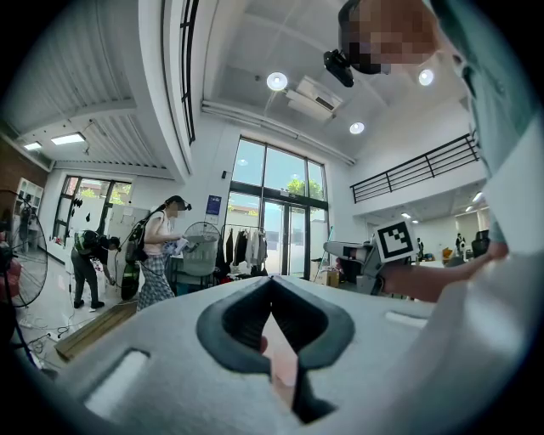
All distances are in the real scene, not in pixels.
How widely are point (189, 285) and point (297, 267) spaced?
290.5cm

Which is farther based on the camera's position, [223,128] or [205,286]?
[223,128]

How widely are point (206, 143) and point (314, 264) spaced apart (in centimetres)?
458.5

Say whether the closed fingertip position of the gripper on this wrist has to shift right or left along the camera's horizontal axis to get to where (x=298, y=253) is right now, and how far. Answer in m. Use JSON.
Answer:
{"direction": "right", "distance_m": 0.840}

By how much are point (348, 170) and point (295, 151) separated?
2720mm

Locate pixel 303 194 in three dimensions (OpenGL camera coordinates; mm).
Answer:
(1084, 665, -4242)

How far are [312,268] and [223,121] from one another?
5.255m

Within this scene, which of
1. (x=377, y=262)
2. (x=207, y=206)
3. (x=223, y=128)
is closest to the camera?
(x=377, y=262)

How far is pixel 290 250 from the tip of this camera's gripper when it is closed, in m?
3.762

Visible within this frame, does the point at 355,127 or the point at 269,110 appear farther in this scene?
the point at 269,110

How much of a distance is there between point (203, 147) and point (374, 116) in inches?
244.99

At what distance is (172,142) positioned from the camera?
1492 millimetres

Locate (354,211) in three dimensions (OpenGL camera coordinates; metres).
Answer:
(3.337, 0.064, -4.563)

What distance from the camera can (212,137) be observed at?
304.0 centimetres

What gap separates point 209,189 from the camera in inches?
109.29

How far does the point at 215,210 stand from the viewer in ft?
9.010

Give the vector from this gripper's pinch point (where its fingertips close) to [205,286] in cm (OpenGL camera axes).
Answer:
(-122.2, -130.1, -190.6)

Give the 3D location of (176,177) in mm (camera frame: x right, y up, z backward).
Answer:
(-1984, 765, -2266)

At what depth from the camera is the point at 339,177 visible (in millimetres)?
4742

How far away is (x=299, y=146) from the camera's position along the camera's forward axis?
4.190 meters

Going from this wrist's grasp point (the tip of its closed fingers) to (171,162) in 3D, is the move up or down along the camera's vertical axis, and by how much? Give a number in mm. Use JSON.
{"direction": "up", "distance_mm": 943}

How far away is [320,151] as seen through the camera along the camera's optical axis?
4.569 meters

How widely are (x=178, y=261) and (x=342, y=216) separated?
5042 mm

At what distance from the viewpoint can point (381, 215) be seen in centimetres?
448.4

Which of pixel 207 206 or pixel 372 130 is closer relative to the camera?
pixel 207 206

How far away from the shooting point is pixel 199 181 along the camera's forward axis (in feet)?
8.894

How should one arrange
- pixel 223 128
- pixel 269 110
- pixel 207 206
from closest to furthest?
pixel 207 206, pixel 223 128, pixel 269 110
